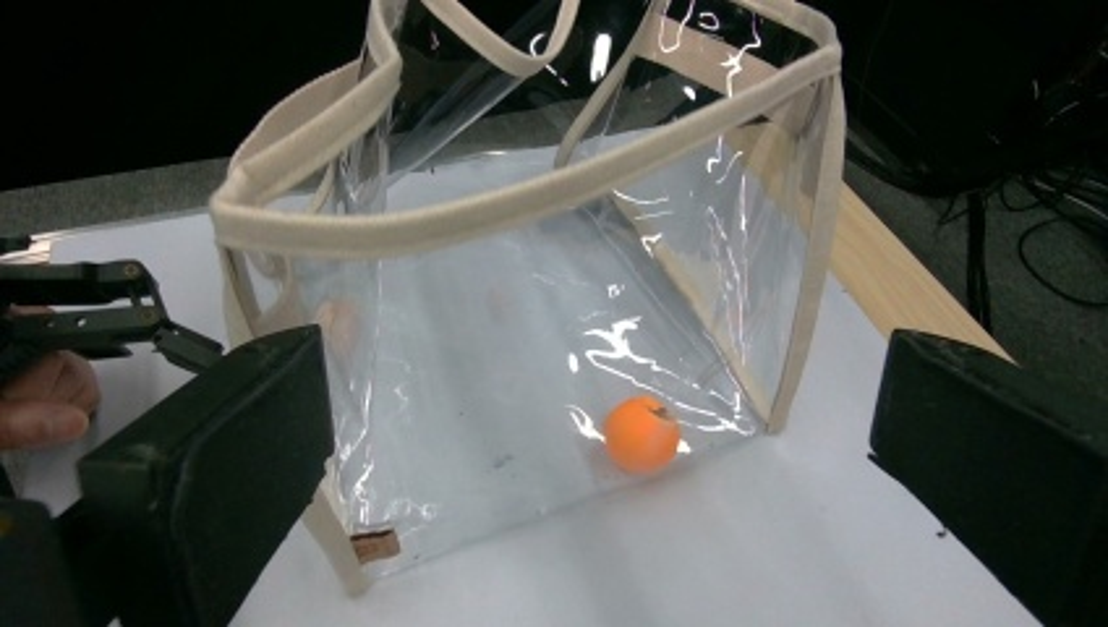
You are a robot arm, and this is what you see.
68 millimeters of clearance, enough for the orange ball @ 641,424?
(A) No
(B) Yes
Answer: B
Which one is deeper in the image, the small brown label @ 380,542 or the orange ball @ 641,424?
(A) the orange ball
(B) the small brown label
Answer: A
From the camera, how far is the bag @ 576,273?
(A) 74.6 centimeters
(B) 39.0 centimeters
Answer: B
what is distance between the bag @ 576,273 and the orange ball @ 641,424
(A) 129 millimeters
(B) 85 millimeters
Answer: A
